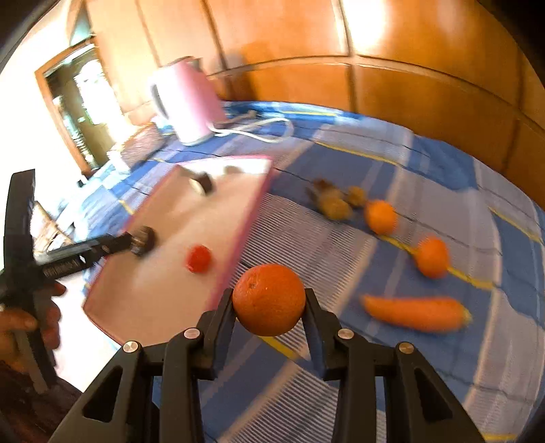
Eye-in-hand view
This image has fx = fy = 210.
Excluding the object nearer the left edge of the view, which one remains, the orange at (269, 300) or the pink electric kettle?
The orange

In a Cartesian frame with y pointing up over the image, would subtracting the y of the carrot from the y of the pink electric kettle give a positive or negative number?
Positive

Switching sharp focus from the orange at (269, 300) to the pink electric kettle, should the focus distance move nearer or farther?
Farther

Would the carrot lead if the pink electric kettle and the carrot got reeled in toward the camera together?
Yes

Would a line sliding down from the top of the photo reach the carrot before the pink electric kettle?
No

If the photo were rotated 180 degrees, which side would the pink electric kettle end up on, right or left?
Right

